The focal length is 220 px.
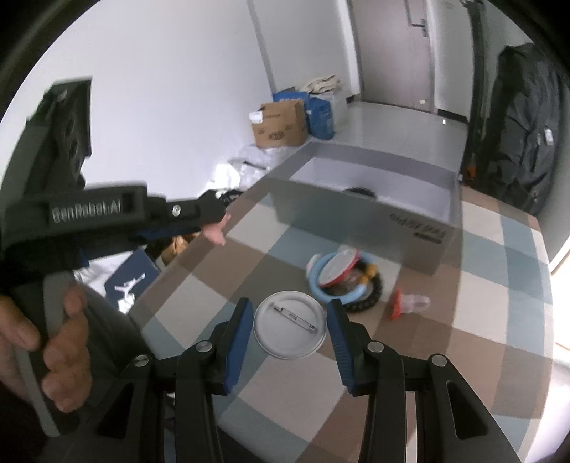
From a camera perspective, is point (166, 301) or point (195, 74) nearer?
point (166, 301)

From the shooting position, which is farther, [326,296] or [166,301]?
[166,301]

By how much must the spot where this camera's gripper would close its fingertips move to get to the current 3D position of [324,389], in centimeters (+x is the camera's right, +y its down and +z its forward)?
(2.2, 6.3, 0.1)

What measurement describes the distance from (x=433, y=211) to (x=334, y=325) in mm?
203

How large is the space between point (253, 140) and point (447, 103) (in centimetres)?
199.6

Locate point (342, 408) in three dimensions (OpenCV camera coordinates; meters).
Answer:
(0.035, 0.110, 0.118)

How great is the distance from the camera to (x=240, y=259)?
225mm

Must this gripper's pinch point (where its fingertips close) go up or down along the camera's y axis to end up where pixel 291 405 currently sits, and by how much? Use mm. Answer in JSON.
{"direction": "down", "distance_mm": 74}

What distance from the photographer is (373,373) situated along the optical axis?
64mm

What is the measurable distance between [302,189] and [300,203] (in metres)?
0.02

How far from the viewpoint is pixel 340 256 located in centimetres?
18.2

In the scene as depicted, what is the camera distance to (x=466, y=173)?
30.97 inches

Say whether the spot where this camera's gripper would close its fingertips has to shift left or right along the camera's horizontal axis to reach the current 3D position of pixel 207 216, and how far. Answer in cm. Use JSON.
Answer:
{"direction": "left", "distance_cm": 5.5}

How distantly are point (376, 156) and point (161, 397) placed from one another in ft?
0.89

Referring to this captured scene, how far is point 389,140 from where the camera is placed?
4.090ft

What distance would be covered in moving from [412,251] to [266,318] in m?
0.13

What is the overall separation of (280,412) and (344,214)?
0.17 m

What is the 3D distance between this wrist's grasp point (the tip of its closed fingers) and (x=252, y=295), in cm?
7.4

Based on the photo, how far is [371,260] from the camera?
180 mm

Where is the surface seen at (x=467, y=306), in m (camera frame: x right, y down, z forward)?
(0.154, 0.051, 0.142)

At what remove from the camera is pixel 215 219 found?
0.455 ft

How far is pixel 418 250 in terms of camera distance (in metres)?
0.16

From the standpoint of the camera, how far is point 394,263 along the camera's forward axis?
0.621 ft

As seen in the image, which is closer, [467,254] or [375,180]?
[467,254]

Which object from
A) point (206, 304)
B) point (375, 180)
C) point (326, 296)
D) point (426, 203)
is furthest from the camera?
point (375, 180)

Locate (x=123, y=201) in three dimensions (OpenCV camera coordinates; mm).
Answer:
(-70, -19, 70)

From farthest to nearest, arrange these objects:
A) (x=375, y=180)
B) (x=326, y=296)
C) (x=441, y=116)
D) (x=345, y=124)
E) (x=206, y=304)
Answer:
(x=441, y=116) → (x=345, y=124) → (x=375, y=180) → (x=206, y=304) → (x=326, y=296)
